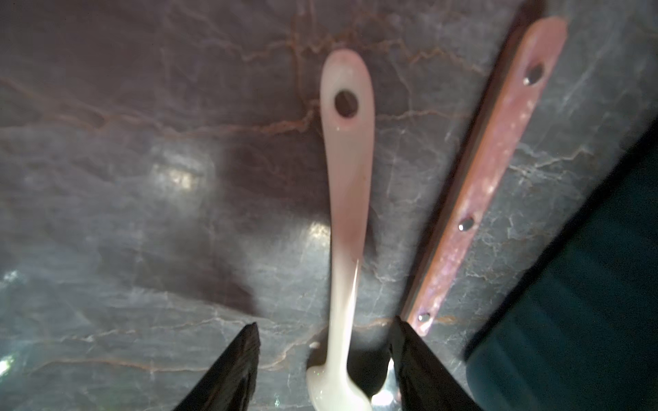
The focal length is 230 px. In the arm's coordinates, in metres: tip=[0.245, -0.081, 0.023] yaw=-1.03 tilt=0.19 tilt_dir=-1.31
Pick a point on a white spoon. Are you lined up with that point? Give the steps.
White spoon: at (334, 393)
Spot straight below the gripper: (321, 305)
Error right in the image: about 0.004 m
Error up in the image: about -0.044 m
Image right, in the arm's axes = (cos(yaw), sin(yaw)) = (cos(-1.03), sin(-1.03)) = (0.515, -0.857)
Image up, in the arm's axes = (-sin(yaw), cos(yaw)) = (0.857, 0.515)
Move = error right * image right + error up * image up = 0.004 * (0.515, -0.857) + (-0.044) * (0.857, 0.515) = (-0.036, -0.026) m
New position = tip + move = (0.245, -0.081) + (-0.036, -0.026) = (0.209, -0.107) m
Length of the move = sqrt((-0.036)^2 + (-0.026)^2) = 0.044 m
Lined up (within 0.02 m)? 0.044 >= 0.02, so no
